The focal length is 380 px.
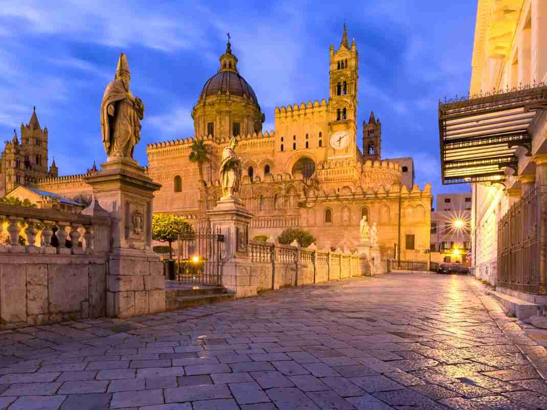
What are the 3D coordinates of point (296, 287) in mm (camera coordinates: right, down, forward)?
(810, 2972, 13743)

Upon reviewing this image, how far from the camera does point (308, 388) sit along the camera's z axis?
10.2ft

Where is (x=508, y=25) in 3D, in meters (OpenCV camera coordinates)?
(7.53, -5.74, 12.24)

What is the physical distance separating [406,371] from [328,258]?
15496mm

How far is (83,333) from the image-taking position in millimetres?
5063

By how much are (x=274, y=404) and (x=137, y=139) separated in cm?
580

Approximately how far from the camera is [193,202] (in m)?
57.5

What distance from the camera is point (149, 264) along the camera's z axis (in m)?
7.00

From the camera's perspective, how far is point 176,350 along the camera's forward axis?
13.9ft

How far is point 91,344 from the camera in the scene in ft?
14.9

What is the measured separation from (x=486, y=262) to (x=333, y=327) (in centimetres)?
1522

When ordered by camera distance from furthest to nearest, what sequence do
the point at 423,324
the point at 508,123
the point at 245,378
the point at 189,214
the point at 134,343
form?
the point at 189,214 > the point at 508,123 > the point at 423,324 > the point at 134,343 > the point at 245,378

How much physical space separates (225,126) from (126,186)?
185 ft

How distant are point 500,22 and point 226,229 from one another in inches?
427

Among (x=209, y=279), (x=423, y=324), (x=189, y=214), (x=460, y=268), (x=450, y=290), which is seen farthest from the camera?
(x=189, y=214)

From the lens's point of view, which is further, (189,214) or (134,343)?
(189,214)

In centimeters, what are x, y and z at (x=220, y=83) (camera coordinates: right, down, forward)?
(-894, -2038, 6354)

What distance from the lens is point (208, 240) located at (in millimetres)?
10102

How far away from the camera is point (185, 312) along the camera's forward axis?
7.10m

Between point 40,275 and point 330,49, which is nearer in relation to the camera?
point 40,275

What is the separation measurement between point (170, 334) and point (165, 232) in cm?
1552

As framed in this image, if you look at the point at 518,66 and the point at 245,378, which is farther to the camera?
the point at 518,66

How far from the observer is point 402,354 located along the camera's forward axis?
4.25 meters
